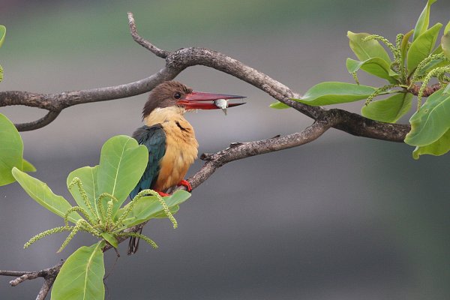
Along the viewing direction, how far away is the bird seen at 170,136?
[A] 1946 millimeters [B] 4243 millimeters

[A]

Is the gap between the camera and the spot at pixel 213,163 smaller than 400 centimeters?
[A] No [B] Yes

[B]

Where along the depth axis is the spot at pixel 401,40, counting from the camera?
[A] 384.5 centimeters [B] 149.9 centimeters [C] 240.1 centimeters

[B]

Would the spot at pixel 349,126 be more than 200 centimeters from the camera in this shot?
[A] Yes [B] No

[B]

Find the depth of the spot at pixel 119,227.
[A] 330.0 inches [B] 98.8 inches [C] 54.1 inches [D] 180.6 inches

[C]

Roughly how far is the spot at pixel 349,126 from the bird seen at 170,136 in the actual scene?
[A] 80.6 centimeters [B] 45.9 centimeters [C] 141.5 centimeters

[B]

